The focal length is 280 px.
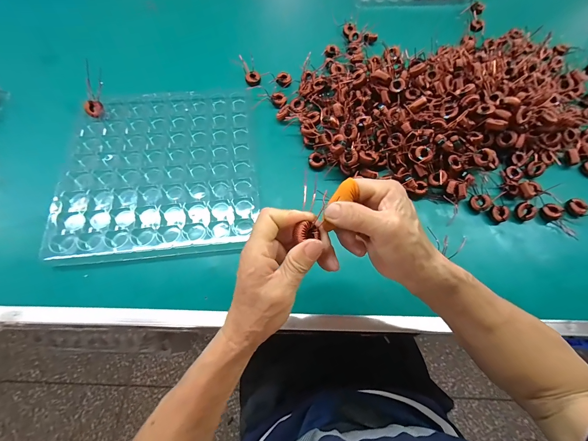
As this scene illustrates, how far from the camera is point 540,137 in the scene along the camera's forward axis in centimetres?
45.2

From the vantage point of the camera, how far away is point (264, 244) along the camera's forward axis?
0.23 meters

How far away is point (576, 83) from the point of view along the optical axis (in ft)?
1.66

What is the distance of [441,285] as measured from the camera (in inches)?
10.19

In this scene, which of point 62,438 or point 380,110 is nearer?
point 380,110

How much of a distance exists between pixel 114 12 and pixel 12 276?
0.68 metres

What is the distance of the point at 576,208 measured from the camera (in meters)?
0.43

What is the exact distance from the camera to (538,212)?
1.405 ft

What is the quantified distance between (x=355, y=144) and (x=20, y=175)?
1.715ft

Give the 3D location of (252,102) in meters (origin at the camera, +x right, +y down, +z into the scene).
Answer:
(-0.072, -0.204, 0.476)

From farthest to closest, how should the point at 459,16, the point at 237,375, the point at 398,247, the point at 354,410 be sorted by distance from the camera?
the point at 459,16 → the point at 354,410 → the point at 237,375 → the point at 398,247

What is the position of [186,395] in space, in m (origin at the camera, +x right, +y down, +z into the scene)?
(-0.097, 0.158, 0.249)

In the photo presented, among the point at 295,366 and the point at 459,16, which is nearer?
the point at 295,366

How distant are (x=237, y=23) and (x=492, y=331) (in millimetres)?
920

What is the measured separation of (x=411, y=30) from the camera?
1.968 ft

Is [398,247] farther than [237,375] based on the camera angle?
No

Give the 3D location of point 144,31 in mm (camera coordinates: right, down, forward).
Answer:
(-396, -503, 730)

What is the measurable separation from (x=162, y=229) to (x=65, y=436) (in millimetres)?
989

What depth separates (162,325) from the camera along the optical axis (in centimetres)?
34.8

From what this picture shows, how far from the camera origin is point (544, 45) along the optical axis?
539 millimetres

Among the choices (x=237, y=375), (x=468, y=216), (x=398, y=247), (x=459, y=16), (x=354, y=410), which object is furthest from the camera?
(x=459, y=16)

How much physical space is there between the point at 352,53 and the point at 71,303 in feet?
2.03

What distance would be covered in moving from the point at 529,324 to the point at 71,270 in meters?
0.54
